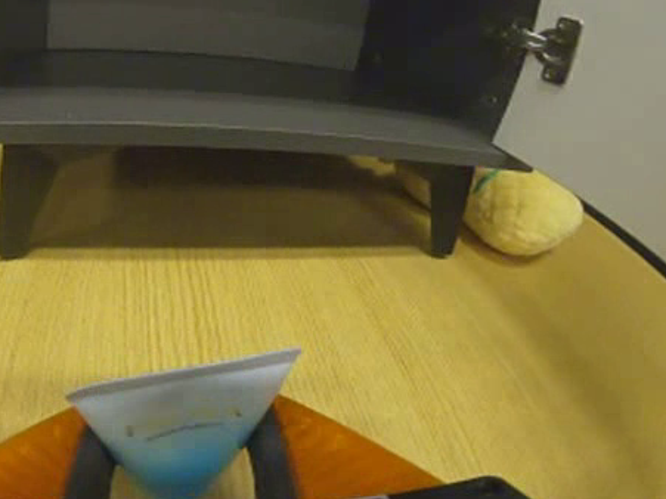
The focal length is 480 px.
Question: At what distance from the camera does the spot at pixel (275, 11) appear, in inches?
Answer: Close to 14.7 in.

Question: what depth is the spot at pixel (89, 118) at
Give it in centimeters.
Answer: 18.7 cm.

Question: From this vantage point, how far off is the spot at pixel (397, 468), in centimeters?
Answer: The depth is 10.5 cm.

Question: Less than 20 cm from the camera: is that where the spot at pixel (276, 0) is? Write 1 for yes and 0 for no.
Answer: 0

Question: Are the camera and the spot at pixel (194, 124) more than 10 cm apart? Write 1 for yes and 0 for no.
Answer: 1

